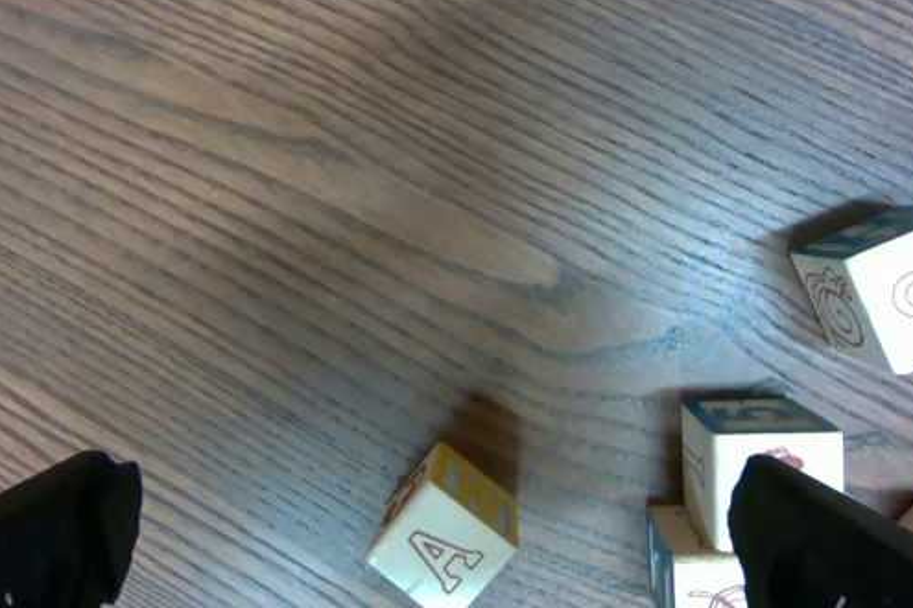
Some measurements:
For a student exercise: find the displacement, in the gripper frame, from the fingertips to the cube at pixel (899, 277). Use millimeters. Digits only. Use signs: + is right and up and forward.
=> (+113, +12, +53)
